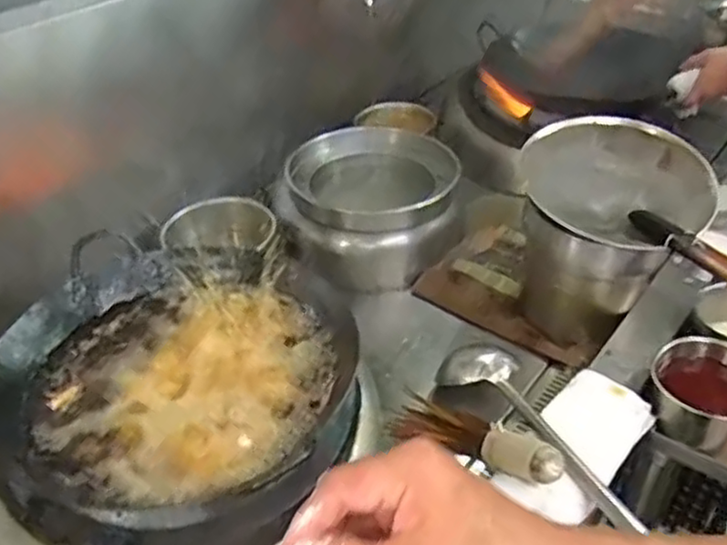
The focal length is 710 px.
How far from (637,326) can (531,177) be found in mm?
298

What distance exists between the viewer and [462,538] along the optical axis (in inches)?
13.51

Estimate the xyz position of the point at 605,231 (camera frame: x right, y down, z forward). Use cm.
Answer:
(38.1, -6.5, 111.3)

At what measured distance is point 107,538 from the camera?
0.785m

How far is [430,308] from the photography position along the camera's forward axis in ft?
4.236

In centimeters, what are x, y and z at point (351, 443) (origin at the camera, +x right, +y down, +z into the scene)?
(-1.5, 22.2, 91.7)

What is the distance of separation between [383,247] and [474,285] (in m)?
0.182

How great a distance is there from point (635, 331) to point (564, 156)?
0.311 meters

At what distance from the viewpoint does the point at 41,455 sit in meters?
0.785

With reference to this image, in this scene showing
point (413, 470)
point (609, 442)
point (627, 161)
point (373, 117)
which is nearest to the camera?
point (413, 470)

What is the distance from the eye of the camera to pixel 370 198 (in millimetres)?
1451

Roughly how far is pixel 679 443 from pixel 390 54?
3.583ft

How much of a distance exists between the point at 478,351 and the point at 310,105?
3.220 ft

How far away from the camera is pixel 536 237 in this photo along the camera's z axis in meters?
1.077

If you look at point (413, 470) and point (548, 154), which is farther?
point (548, 154)

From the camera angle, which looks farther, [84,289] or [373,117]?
[373,117]

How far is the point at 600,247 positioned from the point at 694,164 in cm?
24.1

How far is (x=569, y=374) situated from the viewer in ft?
3.621

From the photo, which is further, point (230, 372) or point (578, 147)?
point (578, 147)

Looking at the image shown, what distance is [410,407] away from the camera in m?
1.027

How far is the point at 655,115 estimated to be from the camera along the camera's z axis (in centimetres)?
156.5

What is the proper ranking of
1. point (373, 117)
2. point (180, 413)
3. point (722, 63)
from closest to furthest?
1. point (180, 413)
2. point (722, 63)
3. point (373, 117)

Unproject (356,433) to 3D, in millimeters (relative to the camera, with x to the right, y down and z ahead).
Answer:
(-9, 211, 928)
